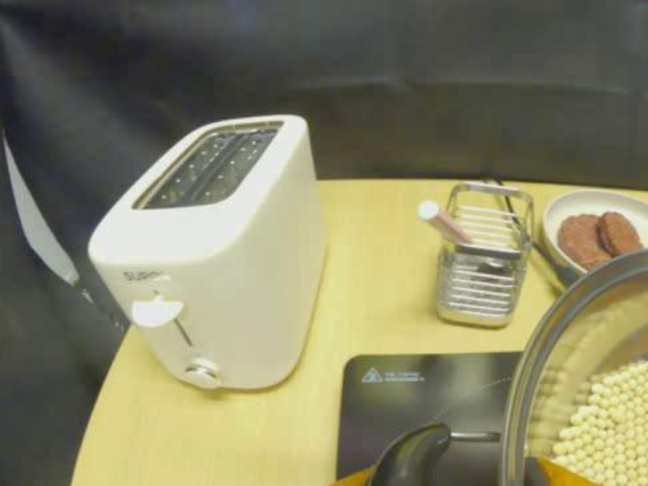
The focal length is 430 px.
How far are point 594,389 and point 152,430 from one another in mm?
335

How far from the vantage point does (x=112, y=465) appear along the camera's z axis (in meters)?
0.29

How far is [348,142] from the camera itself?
552 millimetres

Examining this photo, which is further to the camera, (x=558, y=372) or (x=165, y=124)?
(x=165, y=124)

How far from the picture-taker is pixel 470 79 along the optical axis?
45.4cm

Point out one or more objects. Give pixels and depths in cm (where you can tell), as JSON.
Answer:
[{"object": "toaster", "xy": [214, 252], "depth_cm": 24.2}, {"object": "induction cooktop", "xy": [420, 397]}, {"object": "wire basket", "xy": [484, 255]}]

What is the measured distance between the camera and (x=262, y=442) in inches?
11.45

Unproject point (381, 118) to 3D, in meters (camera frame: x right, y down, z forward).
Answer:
(0.065, -0.180, 0.519)

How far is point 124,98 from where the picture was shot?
1.821 feet

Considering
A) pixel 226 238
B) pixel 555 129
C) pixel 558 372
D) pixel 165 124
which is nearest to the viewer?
pixel 558 372

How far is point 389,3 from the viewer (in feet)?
1.37

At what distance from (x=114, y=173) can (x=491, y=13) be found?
61.0 centimetres

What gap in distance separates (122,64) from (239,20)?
192 millimetres

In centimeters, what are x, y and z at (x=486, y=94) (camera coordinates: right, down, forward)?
(18.4, -21.0, 46.1)

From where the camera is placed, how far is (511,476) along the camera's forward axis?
0.10 meters

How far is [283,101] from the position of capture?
0.53 m

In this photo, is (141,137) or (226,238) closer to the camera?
(226,238)

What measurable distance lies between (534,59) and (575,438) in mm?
459
